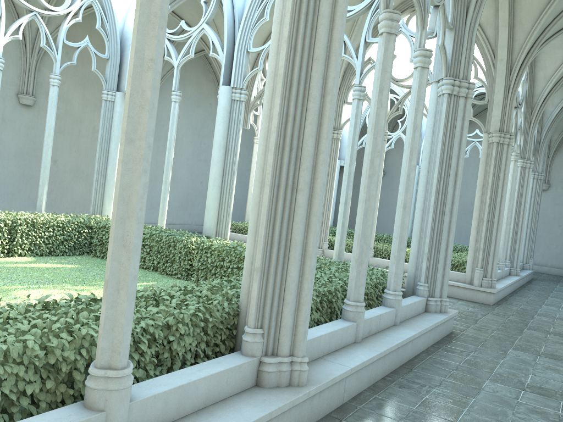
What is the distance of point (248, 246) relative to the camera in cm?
417

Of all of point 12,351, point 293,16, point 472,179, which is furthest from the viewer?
point 472,179

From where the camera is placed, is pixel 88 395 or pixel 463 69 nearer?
pixel 88 395

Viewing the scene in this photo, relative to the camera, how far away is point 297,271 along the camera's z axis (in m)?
3.92

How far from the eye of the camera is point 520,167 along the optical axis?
15.4 metres

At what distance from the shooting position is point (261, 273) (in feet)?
12.6

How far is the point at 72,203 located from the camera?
1644cm

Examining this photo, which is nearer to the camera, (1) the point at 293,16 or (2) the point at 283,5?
(1) the point at 293,16

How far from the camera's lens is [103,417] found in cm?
262

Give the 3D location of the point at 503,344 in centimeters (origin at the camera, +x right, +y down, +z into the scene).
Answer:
(350, 211, 770)

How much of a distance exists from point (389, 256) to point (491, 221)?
303 centimetres

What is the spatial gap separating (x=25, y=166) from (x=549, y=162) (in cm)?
2136

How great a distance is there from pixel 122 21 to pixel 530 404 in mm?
12473

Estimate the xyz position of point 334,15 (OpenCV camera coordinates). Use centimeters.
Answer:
(43, -157, 391)

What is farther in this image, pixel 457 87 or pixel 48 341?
pixel 457 87

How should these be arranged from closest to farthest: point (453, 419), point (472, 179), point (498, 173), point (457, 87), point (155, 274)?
1. point (453, 419)
2. point (457, 87)
3. point (155, 274)
4. point (498, 173)
5. point (472, 179)

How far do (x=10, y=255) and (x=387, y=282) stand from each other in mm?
7438

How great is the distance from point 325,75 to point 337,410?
2949 mm

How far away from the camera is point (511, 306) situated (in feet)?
38.0

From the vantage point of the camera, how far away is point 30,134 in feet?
49.2

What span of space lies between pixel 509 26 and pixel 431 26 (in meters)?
5.46

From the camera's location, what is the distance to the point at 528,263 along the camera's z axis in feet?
60.7

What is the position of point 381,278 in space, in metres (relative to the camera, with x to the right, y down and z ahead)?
(1.47, 0.99, 7.14)
